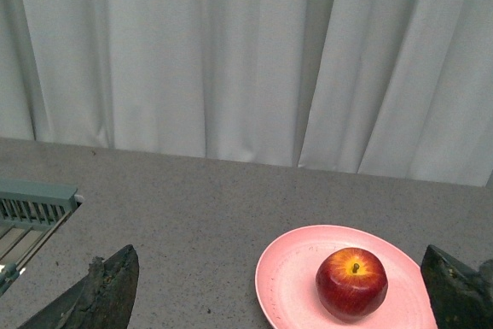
- Splitting the photo into two halves along a vertical line through the gripper, is the apple missing from the right or left part?
- left
- Would rotating the camera to the left push the apple further from the centre of view?
- yes
